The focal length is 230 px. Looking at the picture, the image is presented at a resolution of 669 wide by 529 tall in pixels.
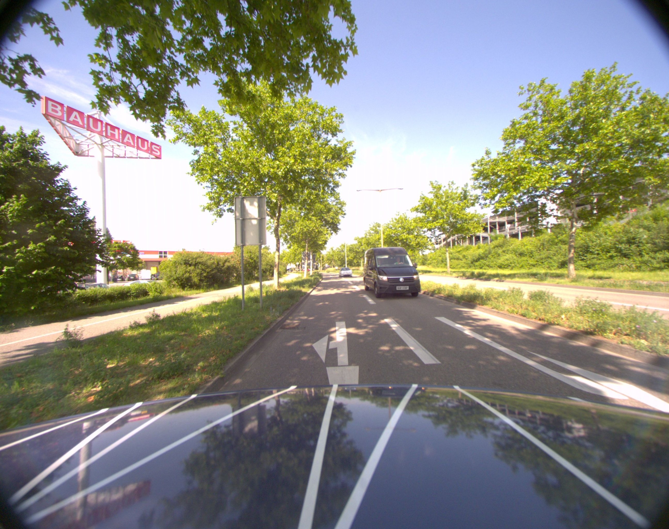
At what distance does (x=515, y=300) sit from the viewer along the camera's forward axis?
761cm

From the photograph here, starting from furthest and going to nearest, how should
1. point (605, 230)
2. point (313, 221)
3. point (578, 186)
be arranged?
1. point (605, 230)
2. point (313, 221)
3. point (578, 186)

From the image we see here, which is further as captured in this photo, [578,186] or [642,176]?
[578,186]

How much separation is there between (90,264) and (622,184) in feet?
82.2

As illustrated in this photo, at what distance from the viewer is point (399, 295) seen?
13.0 m

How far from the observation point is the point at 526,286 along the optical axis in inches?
597

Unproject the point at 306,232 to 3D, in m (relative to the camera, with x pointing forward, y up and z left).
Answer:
(26.07, 3.81, 3.22)

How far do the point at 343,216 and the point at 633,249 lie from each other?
28163mm

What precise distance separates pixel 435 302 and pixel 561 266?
26.4 m

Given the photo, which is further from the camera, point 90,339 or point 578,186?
point 578,186

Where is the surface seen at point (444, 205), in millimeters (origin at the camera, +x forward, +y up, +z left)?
(28079, 7320, -13017)

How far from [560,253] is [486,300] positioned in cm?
3035

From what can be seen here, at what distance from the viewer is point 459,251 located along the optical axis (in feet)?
199

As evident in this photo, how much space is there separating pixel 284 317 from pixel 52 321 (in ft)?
27.1

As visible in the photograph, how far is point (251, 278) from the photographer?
31111 millimetres

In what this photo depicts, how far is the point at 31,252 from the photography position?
26.1 ft

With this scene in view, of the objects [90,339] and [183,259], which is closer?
[90,339]

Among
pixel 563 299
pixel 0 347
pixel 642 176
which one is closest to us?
pixel 0 347

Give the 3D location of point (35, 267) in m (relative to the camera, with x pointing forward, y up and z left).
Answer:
(7.30, -0.02, 9.33)

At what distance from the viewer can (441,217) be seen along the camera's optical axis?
1104 inches

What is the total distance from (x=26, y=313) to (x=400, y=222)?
42350 mm

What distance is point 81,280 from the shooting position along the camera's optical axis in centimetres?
869

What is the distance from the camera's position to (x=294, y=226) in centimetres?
2835
